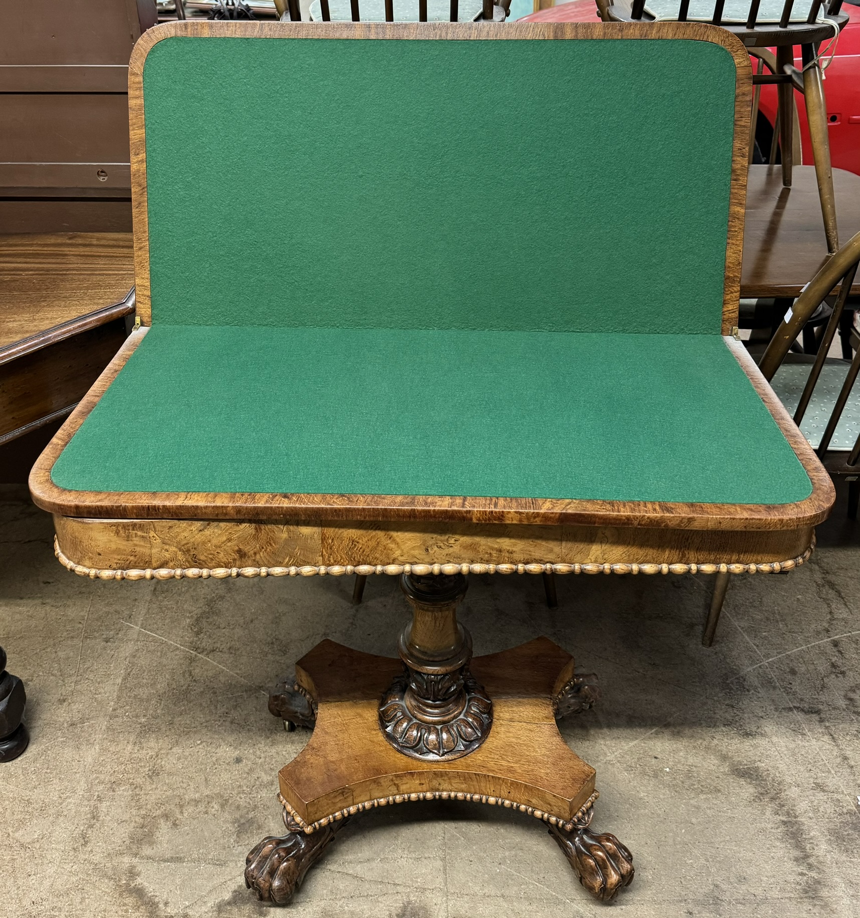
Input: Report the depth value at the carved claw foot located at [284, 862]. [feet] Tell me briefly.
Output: Close to 6 ft.
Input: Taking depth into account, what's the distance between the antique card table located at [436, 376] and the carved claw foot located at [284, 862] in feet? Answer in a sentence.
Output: It's about 2 ft.
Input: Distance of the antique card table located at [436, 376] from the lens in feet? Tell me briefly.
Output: Roughly 5 ft.
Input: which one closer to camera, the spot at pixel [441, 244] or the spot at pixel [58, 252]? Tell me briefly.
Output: the spot at pixel [441, 244]
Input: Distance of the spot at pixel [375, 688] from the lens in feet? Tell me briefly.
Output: Somewhere near 6 ft.
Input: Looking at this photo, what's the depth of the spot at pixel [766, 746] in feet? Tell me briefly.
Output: Somewhere near 6 ft.
